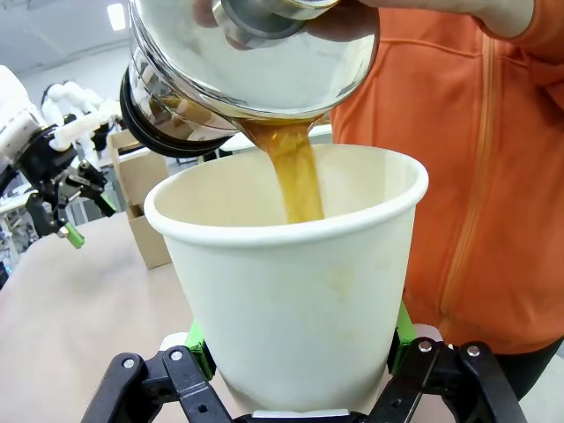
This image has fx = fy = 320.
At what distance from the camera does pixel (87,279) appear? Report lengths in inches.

It's roughly 19.0 in from the lens.

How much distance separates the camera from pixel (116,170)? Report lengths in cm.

49.1 cm from the camera.

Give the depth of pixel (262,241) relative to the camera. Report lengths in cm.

Looks like 6.2 cm.

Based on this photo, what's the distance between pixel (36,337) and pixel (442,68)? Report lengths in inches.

They're about 22.7 in apart.

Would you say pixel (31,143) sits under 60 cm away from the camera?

Yes

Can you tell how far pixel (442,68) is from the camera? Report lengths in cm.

Approximately 21.5 cm.

